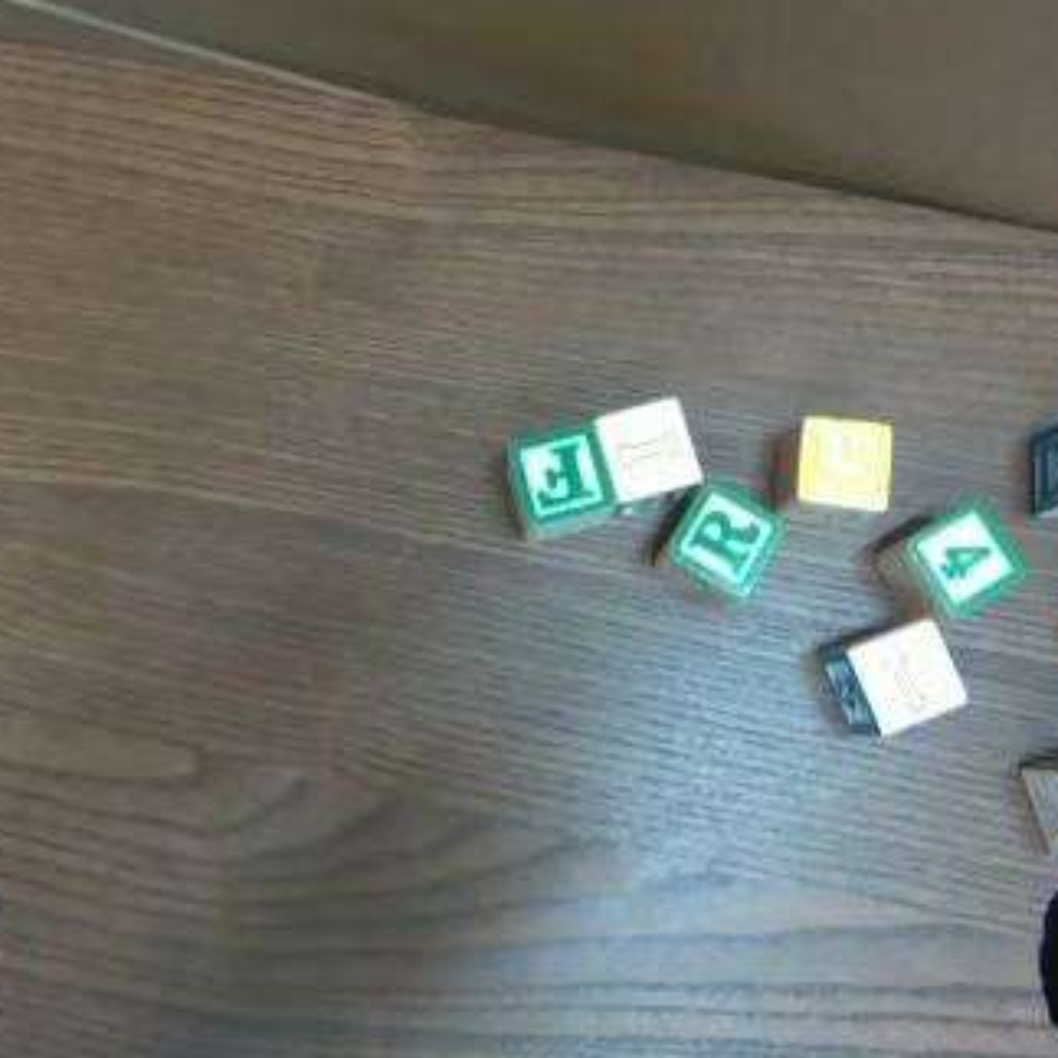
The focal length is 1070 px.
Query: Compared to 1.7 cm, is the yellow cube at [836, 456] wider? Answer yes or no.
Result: yes
